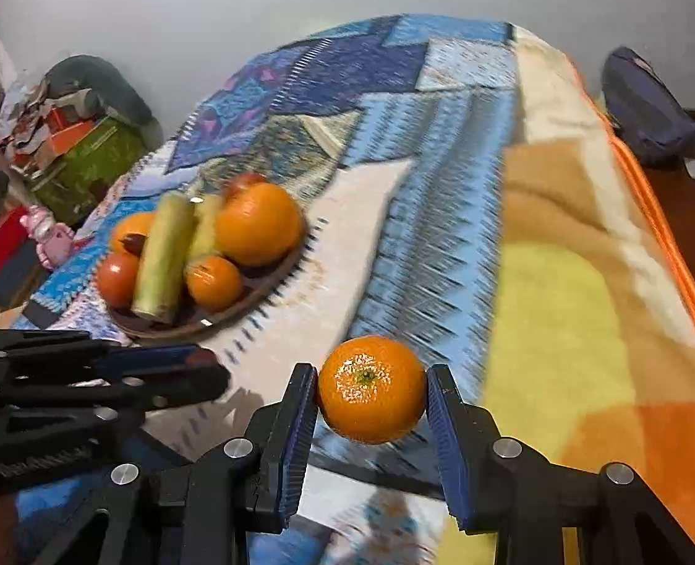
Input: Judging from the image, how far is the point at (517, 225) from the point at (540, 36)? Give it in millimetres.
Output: Around 1353 mm.
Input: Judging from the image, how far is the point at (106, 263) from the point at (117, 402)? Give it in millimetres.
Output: Around 201 mm.
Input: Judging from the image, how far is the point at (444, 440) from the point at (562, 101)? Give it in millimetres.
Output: Around 475 mm.
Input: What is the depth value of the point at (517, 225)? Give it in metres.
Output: Roughly 0.204 m from the viewpoint.
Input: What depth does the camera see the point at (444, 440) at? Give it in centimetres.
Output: I'd say 8.8 cm.
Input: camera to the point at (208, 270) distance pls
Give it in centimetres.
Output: About 25.1 cm from the camera.
